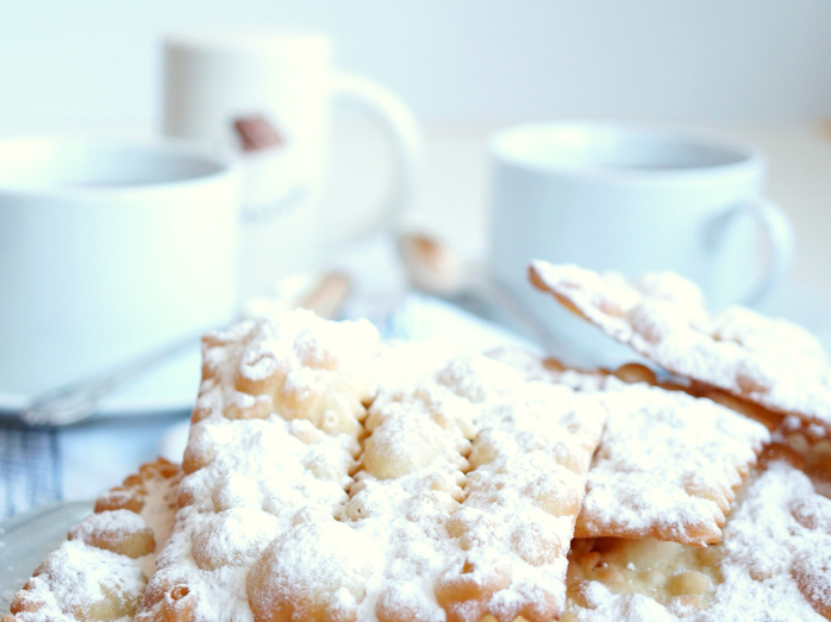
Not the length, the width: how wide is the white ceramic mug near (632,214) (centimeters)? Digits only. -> 7.6
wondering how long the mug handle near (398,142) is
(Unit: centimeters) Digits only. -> 5.8
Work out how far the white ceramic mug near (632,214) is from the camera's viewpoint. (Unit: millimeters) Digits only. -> 616
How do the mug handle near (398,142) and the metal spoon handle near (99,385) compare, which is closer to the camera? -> metal spoon handle
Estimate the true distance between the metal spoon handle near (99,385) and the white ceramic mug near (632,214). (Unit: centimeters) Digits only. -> 18.7
